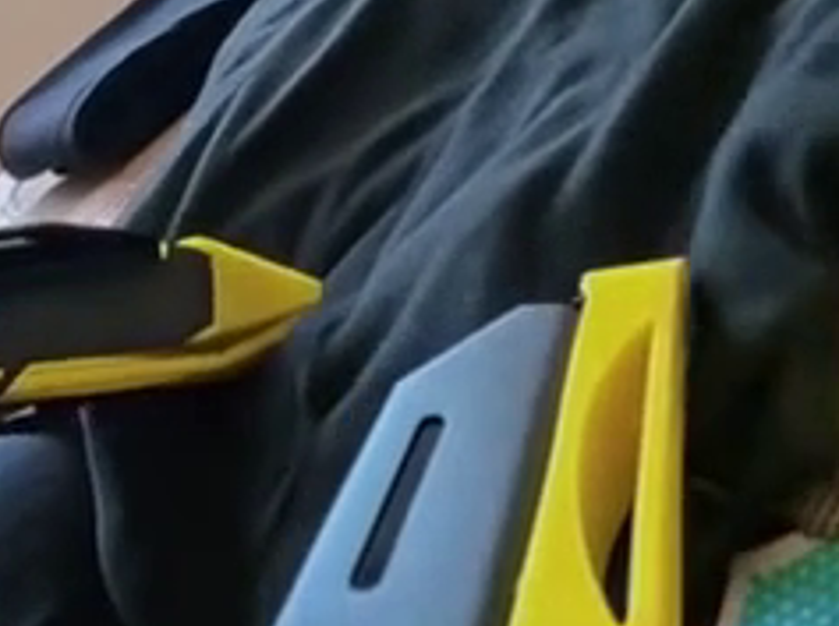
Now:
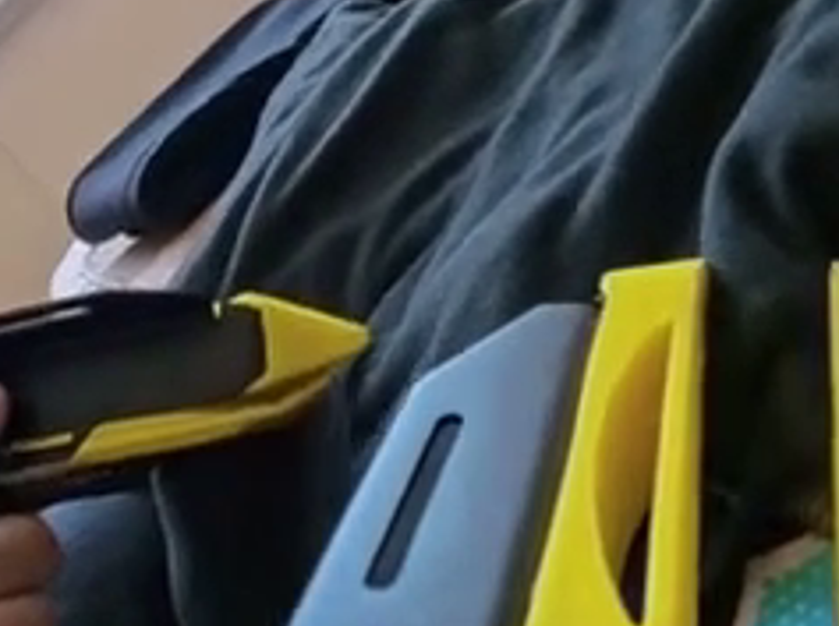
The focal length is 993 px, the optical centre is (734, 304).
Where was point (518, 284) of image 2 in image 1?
[502, 258]
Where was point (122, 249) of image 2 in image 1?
[52, 185]
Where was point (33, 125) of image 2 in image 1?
out of view
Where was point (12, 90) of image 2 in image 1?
out of view
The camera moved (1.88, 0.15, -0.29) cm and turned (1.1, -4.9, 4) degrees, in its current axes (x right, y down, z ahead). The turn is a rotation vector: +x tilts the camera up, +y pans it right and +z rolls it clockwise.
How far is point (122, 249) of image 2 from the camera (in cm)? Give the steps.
In image 1: (52, 185)
Lens distortion: too large to triangulate
Depth ≈ 85.9 cm
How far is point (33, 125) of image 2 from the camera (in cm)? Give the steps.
In image 1: out of view, so can't triangulate
Depth ≈ 148.3 cm
